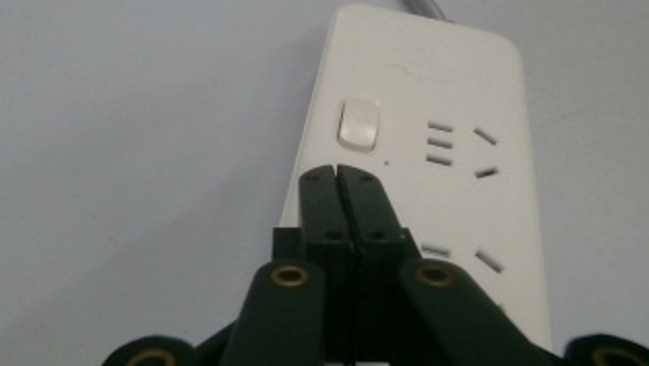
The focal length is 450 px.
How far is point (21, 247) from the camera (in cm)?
13.6
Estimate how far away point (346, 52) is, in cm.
15.2
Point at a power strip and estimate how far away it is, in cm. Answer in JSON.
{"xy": [418, 110], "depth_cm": 14.1}
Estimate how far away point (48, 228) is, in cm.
14.0
